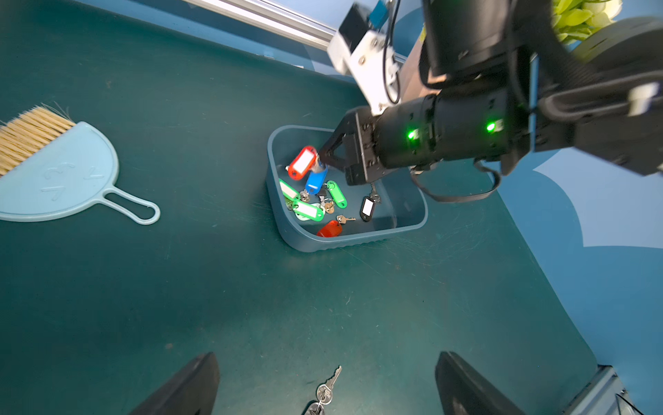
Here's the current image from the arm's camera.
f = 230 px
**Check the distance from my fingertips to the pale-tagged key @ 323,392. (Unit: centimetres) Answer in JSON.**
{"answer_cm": 20.0}

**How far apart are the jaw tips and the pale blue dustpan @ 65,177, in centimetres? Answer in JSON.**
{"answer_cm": 30.7}

